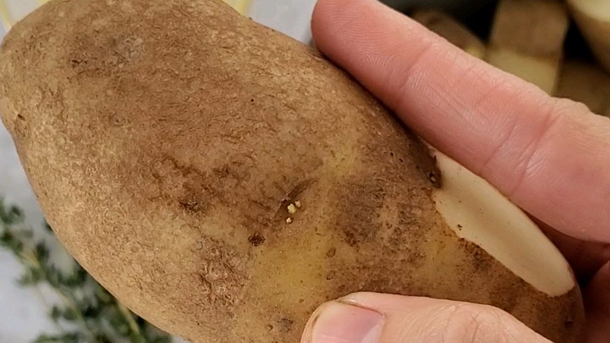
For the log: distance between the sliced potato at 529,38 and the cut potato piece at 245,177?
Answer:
about 128 mm
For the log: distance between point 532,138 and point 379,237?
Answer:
about 59 mm
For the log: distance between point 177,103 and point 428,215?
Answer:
about 58 mm
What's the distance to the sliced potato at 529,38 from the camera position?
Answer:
about 358 mm
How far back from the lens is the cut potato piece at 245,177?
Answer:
about 264 mm
